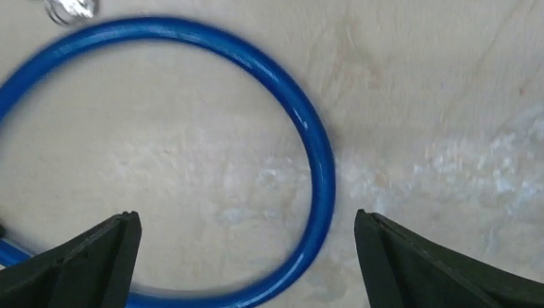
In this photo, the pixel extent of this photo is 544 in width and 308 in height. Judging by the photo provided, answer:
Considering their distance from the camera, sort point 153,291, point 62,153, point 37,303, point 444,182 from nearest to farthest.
point 37,303
point 444,182
point 62,153
point 153,291

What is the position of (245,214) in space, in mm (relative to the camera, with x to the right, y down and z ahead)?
(-15, 33, 223)

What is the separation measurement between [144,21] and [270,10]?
5.9cm

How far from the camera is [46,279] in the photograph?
0.270ft

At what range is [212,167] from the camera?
0.708 feet

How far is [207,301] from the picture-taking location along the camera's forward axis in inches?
9.50

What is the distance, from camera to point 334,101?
0.638 feet

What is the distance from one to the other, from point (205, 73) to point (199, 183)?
0.060 metres

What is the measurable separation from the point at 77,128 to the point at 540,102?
22.7 centimetres

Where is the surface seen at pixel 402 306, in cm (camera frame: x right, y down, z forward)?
(3.2, 3.8, 10.4)

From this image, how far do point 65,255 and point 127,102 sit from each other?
0.128m

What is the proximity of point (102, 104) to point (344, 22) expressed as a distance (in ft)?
0.427

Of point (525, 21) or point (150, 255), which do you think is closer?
point (525, 21)

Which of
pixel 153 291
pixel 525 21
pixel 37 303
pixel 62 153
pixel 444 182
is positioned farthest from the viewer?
pixel 153 291

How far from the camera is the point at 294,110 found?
0.190 m

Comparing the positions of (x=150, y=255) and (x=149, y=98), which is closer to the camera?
(x=149, y=98)

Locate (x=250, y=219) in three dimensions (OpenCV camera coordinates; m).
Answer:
(-0.012, 0.035, 0.223)

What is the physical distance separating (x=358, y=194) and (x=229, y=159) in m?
0.067

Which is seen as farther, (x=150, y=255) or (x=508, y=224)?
(x=150, y=255)

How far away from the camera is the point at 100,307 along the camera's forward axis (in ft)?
0.347

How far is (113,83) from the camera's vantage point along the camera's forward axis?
0.683 ft

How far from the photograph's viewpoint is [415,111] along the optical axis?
19.0cm

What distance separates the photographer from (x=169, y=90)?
205mm
